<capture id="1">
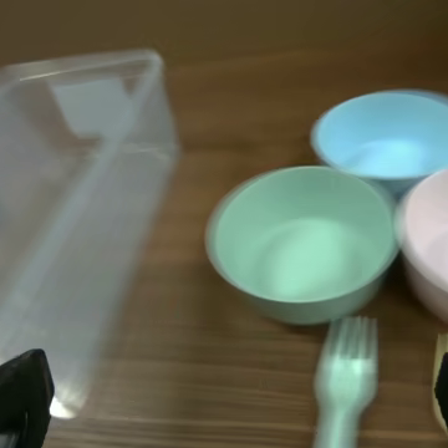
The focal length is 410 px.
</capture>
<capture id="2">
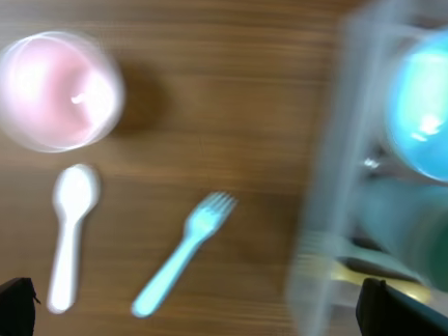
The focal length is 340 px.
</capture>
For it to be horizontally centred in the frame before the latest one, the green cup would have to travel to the left.
